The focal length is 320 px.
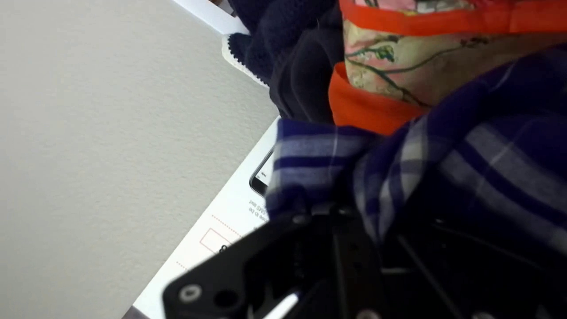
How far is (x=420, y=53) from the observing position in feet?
0.443

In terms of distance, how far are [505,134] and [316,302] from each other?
7.9 centimetres

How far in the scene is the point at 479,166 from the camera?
107 millimetres

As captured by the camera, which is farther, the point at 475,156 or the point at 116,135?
the point at 116,135

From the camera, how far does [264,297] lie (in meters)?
0.102

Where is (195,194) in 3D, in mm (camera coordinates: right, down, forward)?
(-159, 60, 572)

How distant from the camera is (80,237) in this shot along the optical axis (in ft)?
1.766

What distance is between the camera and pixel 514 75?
10.8 cm

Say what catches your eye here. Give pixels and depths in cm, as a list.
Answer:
- bag [394, 75]: 14.5 cm

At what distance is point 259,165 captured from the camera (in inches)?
23.10

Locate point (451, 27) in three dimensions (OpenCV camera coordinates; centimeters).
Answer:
(6.3, -5.1, 12.5)

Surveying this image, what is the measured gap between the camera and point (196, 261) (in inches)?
21.49

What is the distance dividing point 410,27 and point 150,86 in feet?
1.819

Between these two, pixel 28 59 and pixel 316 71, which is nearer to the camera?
pixel 316 71

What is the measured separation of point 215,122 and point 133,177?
169 mm

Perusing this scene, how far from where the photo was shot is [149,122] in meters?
0.583

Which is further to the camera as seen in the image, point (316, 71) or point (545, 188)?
point (316, 71)
